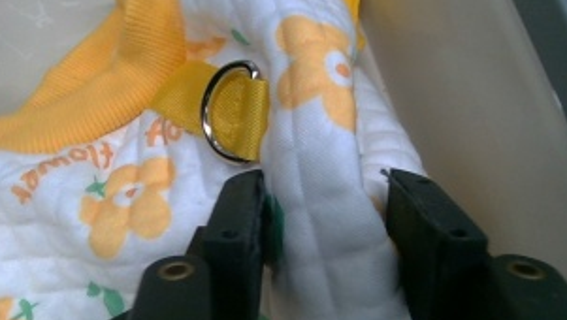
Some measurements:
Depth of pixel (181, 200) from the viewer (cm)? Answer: Roughly 10 cm from the viewpoint.
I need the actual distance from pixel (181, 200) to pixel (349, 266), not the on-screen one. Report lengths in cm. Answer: It's about 4 cm.
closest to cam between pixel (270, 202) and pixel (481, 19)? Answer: Pixel (270, 202) sits closer.
